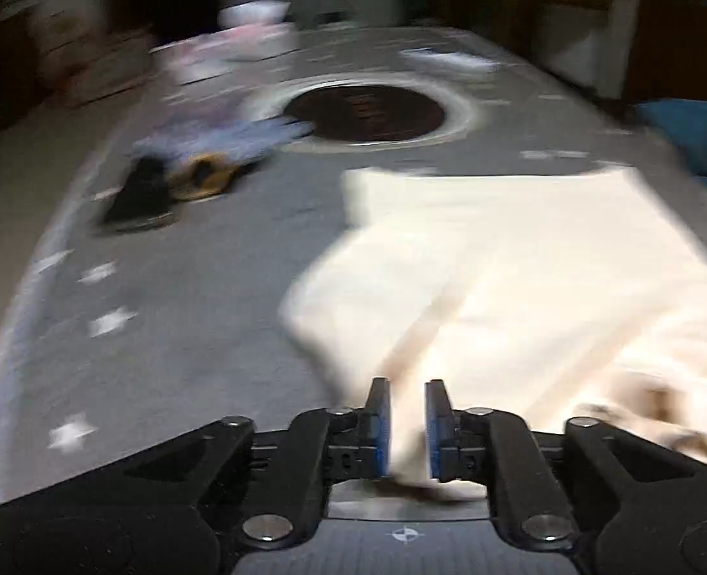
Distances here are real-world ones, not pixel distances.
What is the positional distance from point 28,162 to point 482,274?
2.860 metres

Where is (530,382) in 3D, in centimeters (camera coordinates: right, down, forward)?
(9.1, 5.0, 23.2)

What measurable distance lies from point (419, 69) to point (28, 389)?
74.1 centimetres

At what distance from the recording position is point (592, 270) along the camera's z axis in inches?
12.43

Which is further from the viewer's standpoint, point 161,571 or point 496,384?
point 496,384

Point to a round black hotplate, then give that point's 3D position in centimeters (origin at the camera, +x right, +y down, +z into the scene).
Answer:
(365,116), at (1.2, -21.3, 57.3)

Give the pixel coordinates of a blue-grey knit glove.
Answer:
[212,143]

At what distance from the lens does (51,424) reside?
0.232 meters

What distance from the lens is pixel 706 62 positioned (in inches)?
63.96

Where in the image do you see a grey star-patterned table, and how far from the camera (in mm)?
(199, 272), 335 mm

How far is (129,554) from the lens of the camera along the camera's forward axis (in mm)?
52

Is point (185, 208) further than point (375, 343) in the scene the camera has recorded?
Yes

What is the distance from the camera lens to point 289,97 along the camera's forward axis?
643 mm

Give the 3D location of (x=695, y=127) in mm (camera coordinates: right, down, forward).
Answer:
(945, -449, 1029)

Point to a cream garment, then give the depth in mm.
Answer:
(534, 272), 316 mm

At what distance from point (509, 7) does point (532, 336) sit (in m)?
2.244

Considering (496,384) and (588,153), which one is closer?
(496,384)

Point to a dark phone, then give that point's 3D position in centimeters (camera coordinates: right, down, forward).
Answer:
[138, 201], at (-20.0, -7.6, 40.5)

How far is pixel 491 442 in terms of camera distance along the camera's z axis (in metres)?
0.089

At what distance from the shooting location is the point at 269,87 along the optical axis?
0.685m

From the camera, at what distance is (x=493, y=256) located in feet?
1.082

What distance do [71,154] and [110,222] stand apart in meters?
2.390
